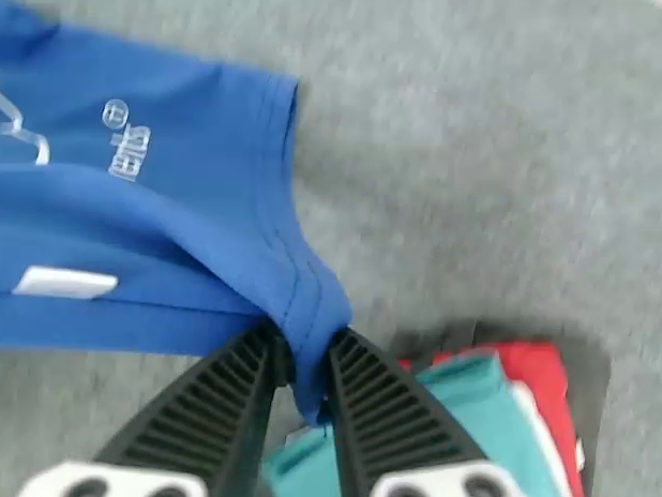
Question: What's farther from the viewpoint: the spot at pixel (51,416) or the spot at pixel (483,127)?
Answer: spot at pixel (483,127)

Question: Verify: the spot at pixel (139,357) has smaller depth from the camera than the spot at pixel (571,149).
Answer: yes

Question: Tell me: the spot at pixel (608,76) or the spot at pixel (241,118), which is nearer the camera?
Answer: spot at pixel (241,118)

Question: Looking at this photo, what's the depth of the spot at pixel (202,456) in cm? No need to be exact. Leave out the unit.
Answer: 8

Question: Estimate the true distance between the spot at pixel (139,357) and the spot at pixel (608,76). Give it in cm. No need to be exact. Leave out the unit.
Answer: 38

